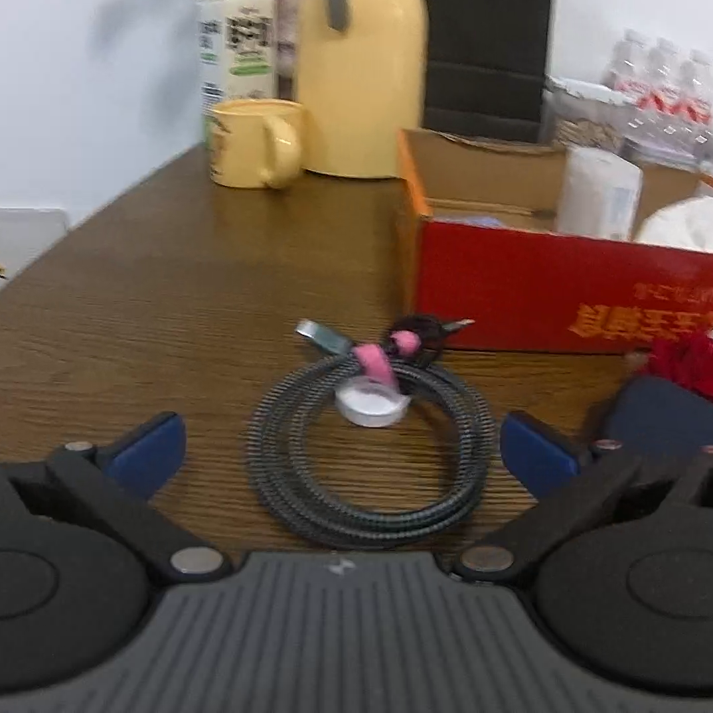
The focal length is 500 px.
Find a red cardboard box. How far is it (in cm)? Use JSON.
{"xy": [481, 253], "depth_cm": 22.6}
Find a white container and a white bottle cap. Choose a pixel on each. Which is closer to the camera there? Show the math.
White container: at (603, 186), depth ≈ 32.0 cm
White bottle cap: at (367, 402), depth ≈ 21.2 cm
Depths: 21.2 < 32.0
Closer: white bottle cap
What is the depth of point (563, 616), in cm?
4.6
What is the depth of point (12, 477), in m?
0.079
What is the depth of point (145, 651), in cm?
4.0
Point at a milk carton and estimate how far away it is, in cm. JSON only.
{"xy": [238, 40], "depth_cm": 52.9}
